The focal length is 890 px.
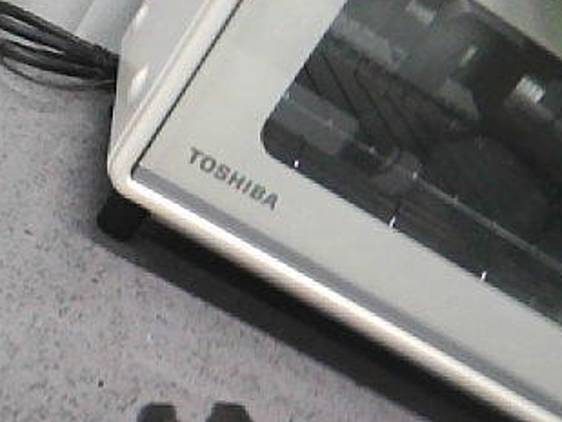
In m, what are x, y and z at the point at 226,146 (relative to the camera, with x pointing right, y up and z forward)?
(-0.021, 0.025, 0.345)

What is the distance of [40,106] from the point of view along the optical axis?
45.3 cm

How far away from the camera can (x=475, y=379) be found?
38.4 centimetres

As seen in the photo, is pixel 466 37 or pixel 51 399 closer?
pixel 51 399

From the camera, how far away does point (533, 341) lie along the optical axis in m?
0.397

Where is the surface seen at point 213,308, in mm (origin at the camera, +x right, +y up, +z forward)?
(-28, -41, 373)

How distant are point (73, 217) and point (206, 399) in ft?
0.341

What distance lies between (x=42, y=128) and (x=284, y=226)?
0.476 ft

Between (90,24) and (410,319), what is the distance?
0.320 m

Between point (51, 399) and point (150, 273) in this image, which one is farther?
point (150, 273)

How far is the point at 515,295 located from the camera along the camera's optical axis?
1.275 ft

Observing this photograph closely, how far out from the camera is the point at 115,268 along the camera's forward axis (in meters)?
0.352

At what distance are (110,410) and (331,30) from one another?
158 millimetres

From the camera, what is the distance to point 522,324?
39.4 centimetres

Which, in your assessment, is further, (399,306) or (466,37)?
(399,306)

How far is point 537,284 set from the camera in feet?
1.276

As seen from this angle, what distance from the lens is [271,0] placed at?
325mm

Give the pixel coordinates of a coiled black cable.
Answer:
(42, 44)
